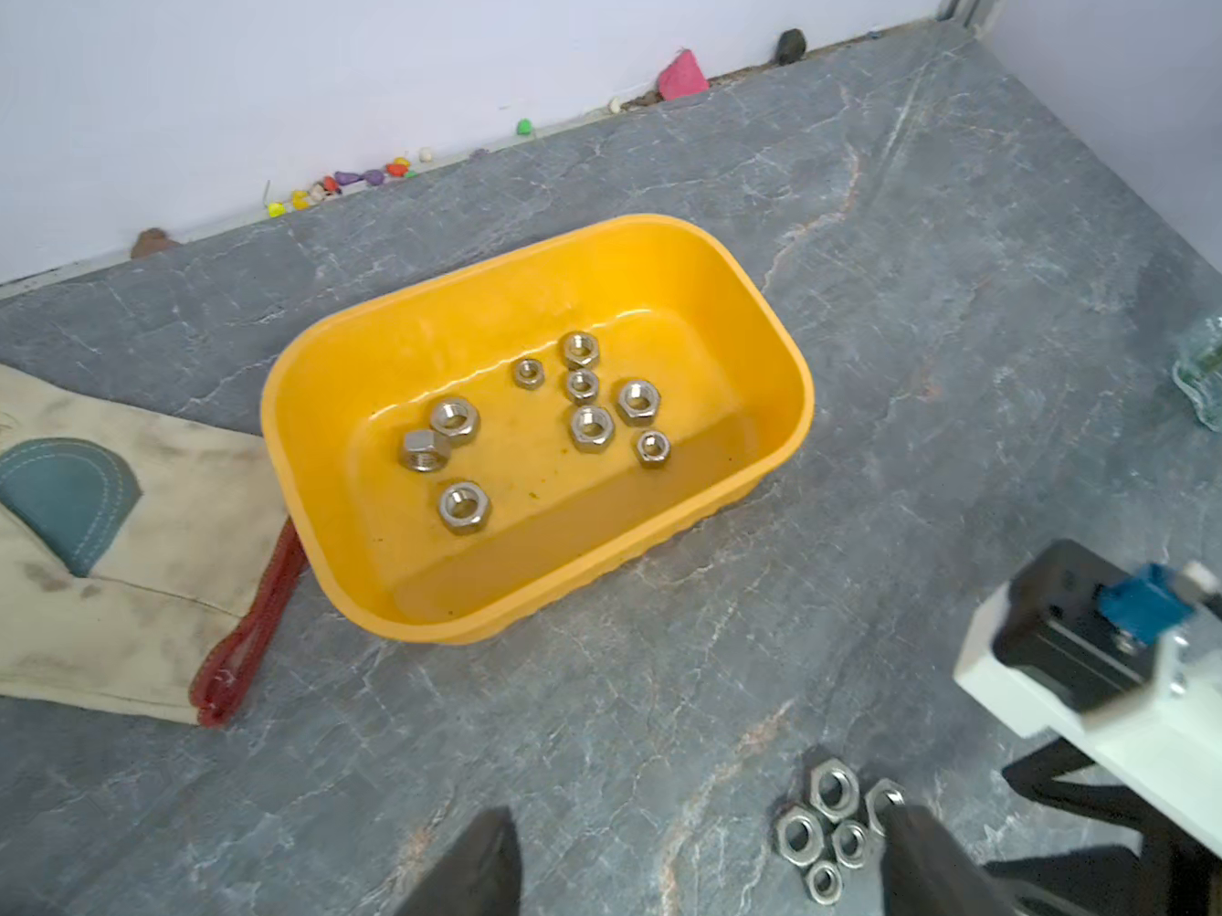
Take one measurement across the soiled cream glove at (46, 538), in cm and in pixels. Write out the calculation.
True size ≈ 14.6 cm
Edge pixels: (23, 696), (68, 393)
Size in the image = sqrt((68 - 23)^2 + (696 - 393)^2) = 306 px
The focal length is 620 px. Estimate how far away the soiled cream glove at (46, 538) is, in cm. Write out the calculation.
Distance from the camera = focal length * true size / size in the image = 620 * 14.6 / 306 = 29.6 cm
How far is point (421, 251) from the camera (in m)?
0.40
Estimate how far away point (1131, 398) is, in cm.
43.9
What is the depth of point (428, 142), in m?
0.45
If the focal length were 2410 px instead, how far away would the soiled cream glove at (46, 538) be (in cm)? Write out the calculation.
Distance from the camera = focal length * true size / size in the image = 2410 * 14.6 / 306 = 115.0 cm
